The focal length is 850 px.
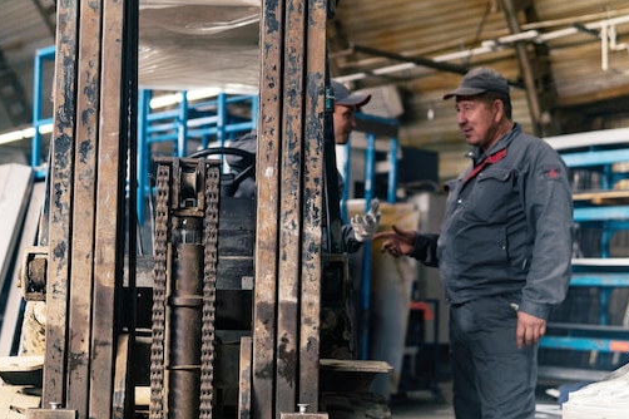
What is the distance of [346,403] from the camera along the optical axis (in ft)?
10.9

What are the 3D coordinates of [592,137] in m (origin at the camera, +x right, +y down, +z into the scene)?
(2.51, -0.65, 7.76)

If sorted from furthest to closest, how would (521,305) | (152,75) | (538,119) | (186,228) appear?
(538,119)
(152,75)
(521,305)
(186,228)

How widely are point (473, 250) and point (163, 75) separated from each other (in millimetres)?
2957

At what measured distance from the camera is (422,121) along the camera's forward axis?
14557mm

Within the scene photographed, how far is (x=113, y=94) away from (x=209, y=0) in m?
2.63

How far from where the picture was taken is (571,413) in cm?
372

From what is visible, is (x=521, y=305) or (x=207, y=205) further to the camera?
(x=521, y=305)

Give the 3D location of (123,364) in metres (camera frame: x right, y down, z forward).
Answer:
(-0.63, 0.51, 2.78)

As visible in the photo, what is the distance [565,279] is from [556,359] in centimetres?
406

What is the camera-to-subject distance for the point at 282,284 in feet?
9.12

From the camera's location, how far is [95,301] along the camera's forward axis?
2.76m

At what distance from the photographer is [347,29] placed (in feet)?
47.1

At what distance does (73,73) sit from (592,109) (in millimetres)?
11345

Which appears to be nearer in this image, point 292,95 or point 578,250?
point 292,95

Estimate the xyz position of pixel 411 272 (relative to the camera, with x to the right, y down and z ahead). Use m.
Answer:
(1.05, 0.69, 9.25)

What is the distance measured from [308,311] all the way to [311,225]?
0.28 metres

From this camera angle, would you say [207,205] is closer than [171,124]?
Yes

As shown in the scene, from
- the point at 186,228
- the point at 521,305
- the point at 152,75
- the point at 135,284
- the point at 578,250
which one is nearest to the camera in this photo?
the point at 186,228

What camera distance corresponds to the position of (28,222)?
7197mm

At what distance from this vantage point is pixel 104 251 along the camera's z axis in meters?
2.78

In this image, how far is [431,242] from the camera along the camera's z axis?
4964 mm

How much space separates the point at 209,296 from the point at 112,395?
1.50 feet
